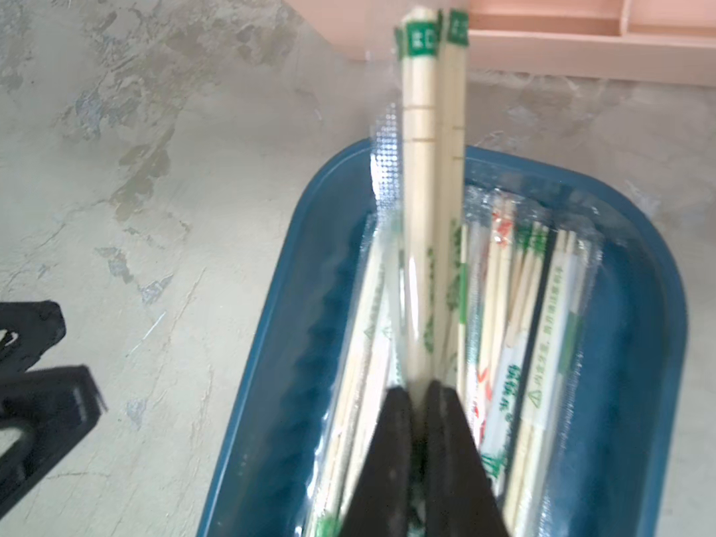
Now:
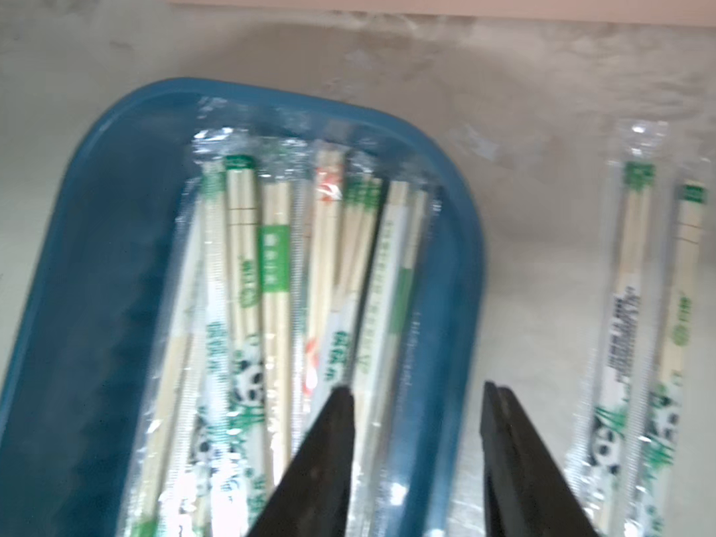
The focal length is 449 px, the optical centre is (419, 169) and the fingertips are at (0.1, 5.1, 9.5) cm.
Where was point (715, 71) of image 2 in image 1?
out of view
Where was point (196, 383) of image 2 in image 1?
[376, 398]
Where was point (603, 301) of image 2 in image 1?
out of view
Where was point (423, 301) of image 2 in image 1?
[586, 344]
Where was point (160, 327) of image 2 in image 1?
[341, 344]
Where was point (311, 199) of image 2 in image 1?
[485, 241]
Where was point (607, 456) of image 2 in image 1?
out of view
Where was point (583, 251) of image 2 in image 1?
out of view
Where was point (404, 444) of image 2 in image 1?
[564, 479]
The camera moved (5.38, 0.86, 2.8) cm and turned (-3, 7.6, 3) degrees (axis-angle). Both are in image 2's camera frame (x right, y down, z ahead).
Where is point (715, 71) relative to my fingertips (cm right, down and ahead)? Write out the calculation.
In image 1: out of view, so can't triangulate
Estimated depth ≈ 20.3 cm
Right of the camera ≈ 13.5 cm
Down from the camera ≈ -4.1 cm
Offset = (right, down, depth) - fingertips = (13.5, -4.1, 20.3) - (0.1, 5.1, 9.5) = (13.4, -9.2, 10.8) cm
Between the fingers? no
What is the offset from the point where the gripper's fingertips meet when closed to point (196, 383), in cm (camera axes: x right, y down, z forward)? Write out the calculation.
In image 1: (376, 398)
Lens distortion: small
Corrected for the turn = (376, 398) rotated by (3, -7.6, -3) degrees = (328, 377)
Shift in x = 328 - 196 = 132 px
Pixels from centre = 328 - 419 = -91 px
Depth = (focal length · move right - pixels from centre · move ahead) / shift = (449 · 5.38 - (-91) · 2.8) / 132 = (2415.62 - (-254.8)) / 132 = 2670.42 / 132 = 20.2 cm
Right of the camera ≈ -10.1 cm
Down from the camera ≈ 9.1 cm
Offset = (right, down, depth) - fingertips = (-10.1, 9.1, 20.2) - (0.1, 5.1, 9.5) = (-10.2, 4.0, 10.7) cm
Between the fingers? no
